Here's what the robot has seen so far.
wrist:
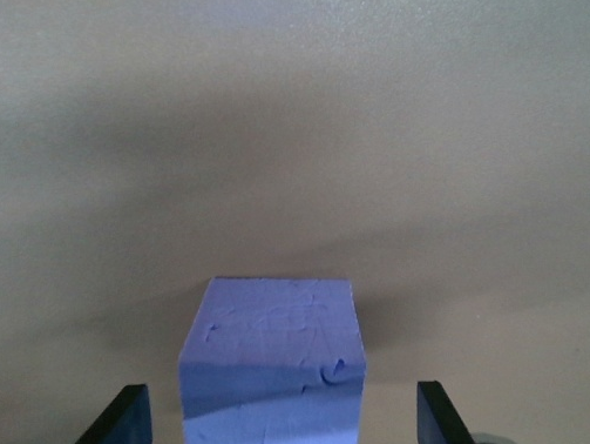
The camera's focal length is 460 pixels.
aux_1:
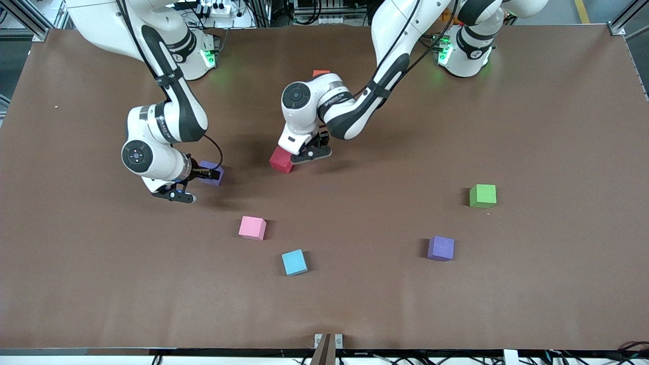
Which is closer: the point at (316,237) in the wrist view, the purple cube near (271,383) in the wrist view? The purple cube near (271,383) in the wrist view
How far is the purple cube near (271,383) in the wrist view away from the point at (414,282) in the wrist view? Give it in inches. Roughly 3.4 inches
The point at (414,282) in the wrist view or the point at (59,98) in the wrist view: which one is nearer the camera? The point at (59,98) in the wrist view
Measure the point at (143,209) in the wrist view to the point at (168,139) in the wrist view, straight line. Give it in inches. Roughly 1.2 inches
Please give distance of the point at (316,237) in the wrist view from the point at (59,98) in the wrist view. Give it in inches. Roughly 4.4 inches
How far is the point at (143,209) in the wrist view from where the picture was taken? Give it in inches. Roughly 7.4 inches
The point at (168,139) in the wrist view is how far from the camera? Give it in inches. Roughly 7.0 inches
